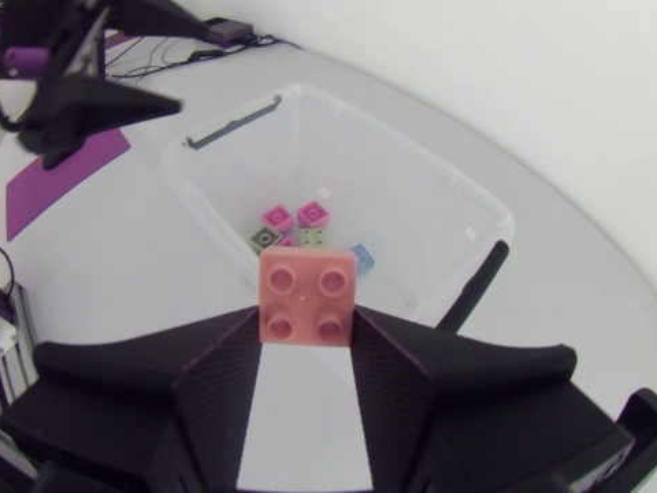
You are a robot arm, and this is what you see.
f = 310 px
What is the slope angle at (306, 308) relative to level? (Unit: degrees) 40
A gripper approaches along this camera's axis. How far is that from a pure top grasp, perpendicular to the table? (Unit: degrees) 33
